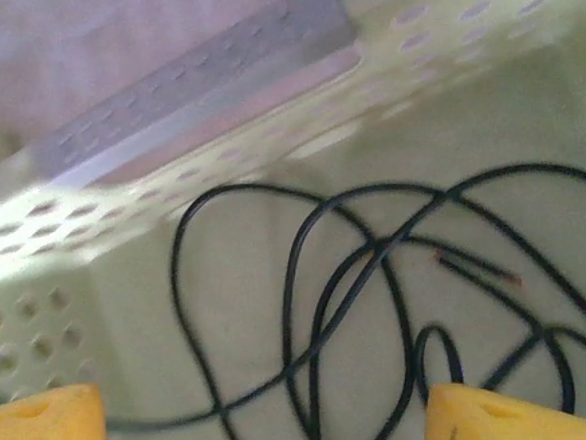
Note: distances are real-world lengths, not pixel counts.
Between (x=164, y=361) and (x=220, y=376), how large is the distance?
24 millimetres

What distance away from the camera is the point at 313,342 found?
186mm

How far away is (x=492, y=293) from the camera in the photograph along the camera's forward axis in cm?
17.2

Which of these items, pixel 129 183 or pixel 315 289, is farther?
pixel 315 289

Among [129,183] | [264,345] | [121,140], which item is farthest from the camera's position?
[264,345]

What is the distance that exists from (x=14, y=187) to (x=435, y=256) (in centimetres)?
12.7

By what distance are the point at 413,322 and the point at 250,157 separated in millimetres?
77

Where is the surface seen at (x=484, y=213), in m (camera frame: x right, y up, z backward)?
(0.060, 0.002, -0.170)

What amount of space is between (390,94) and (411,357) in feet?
0.28

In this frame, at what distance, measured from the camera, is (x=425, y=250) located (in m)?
0.18

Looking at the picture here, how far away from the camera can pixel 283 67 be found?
113 mm

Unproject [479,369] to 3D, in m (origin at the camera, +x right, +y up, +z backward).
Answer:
(0.060, -0.048, -0.175)

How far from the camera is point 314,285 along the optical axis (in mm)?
188

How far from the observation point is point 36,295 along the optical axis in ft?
0.60

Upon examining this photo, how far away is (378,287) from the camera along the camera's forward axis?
0.597 ft

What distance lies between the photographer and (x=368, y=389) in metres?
0.18

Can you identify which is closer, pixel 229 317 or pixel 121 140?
pixel 121 140

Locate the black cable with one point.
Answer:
(369, 313)
